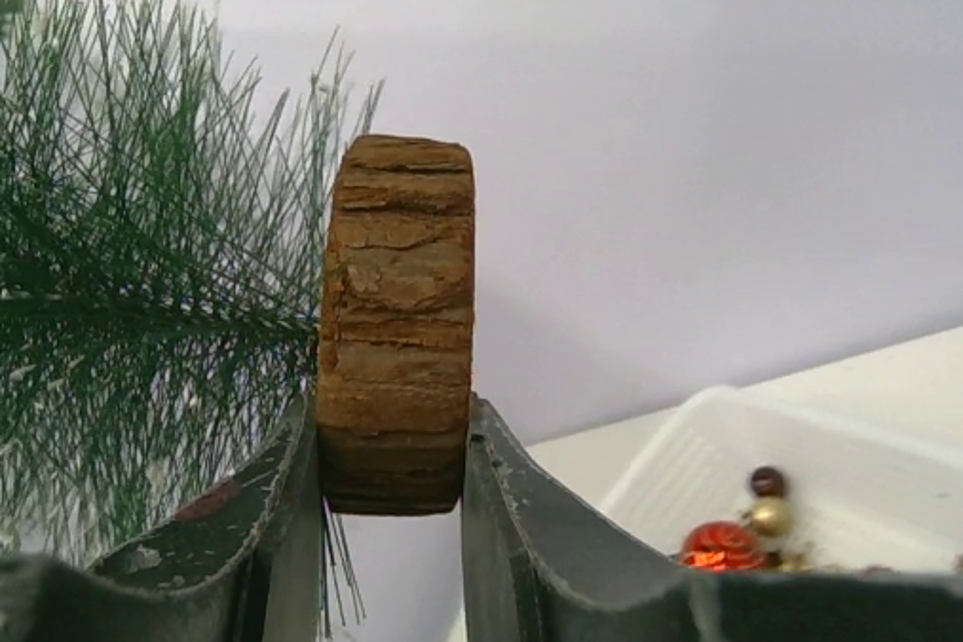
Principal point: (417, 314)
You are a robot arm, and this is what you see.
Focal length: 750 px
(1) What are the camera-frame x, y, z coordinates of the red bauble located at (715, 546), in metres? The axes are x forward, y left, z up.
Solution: [0.661, -0.266, -0.208]
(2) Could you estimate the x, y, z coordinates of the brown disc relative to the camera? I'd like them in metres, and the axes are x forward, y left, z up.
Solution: [0.123, 0.004, -0.007]
